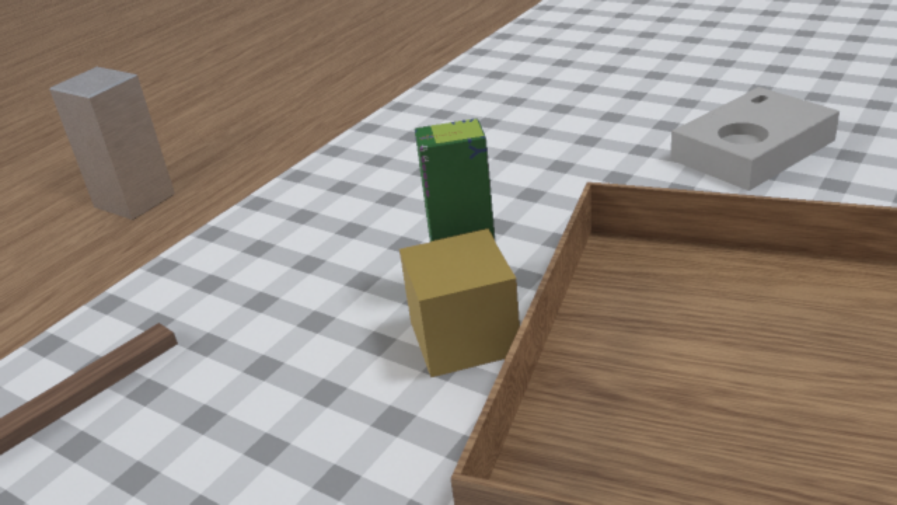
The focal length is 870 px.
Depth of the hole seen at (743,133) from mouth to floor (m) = 0.007
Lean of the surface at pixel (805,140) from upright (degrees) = 0
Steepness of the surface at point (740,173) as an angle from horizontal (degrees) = 90
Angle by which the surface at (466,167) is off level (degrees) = 90
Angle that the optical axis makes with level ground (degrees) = 33
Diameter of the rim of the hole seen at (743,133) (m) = 0.024
